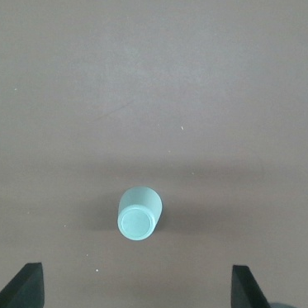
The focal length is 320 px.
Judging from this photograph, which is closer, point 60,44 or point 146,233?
point 146,233

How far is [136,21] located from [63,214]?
13.83 inches

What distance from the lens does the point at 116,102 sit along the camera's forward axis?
0.539 metres

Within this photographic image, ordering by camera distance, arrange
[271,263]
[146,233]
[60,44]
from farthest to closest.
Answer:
[271,263] → [60,44] → [146,233]

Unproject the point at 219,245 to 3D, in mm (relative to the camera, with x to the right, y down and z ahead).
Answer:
(118, 164, 565)

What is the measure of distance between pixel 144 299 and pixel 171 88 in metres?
0.382

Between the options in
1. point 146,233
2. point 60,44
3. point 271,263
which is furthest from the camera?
point 271,263

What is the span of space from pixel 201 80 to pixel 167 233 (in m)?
0.272

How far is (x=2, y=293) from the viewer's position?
0.406 feet

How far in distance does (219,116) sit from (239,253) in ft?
0.806

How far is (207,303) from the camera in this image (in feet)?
1.904

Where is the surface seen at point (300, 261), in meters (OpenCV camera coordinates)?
(0.265, 0.195, 0.564)

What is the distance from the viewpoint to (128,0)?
51.7 centimetres

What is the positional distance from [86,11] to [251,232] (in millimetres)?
467

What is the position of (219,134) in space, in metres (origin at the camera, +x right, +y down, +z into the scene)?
(0.111, -0.032, 0.539)

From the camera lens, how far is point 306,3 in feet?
1.662

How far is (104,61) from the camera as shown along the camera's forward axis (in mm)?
531

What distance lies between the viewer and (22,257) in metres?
0.582

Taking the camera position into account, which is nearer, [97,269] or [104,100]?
[104,100]

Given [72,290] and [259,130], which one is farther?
[72,290]

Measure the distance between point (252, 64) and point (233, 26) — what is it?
6.8cm

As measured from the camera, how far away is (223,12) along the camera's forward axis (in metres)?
0.513

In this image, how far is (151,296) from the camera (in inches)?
22.94
